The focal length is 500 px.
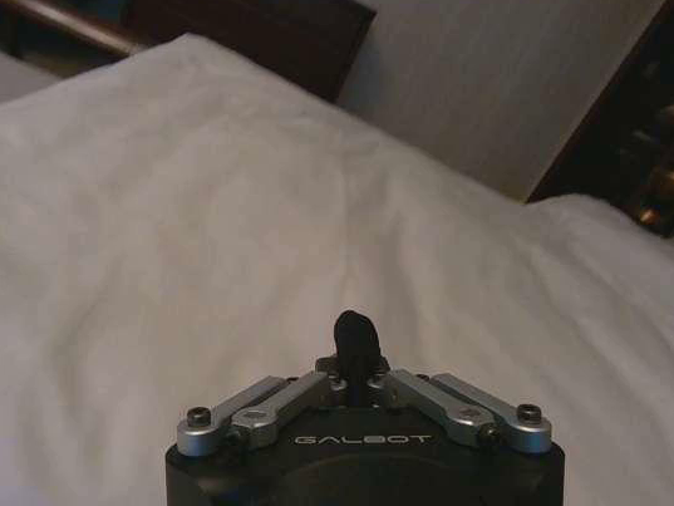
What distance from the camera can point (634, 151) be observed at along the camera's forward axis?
9.597ft

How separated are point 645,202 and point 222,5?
6.978 feet

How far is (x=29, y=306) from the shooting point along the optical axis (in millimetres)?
281

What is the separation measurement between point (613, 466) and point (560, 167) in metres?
3.201

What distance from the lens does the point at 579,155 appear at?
3.193m

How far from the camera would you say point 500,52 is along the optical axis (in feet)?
9.935

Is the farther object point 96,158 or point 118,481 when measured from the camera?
point 96,158

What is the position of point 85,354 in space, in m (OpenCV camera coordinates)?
(-0.141, 0.057, 0.274)

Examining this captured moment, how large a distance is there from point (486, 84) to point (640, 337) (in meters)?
2.731

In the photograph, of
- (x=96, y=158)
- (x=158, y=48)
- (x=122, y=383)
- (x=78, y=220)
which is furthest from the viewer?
(x=158, y=48)

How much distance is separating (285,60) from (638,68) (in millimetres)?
2098

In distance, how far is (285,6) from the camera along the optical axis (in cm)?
239.2

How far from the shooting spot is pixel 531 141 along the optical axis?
3.300m

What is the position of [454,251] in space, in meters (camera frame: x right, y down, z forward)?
(0.164, -0.002, 0.695)

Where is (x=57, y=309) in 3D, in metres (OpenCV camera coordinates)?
(-0.167, 0.034, 0.290)

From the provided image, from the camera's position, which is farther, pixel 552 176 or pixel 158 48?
pixel 552 176

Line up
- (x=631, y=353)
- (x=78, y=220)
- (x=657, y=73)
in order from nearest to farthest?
1. (x=78, y=220)
2. (x=631, y=353)
3. (x=657, y=73)

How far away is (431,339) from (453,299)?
0.349 ft

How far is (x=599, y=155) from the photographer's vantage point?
309.2 cm

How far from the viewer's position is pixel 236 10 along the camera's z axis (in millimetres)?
2389

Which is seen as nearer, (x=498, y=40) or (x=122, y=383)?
(x=122, y=383)

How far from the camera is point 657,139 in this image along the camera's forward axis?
2.837 meters

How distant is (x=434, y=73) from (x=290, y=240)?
2.866 metres
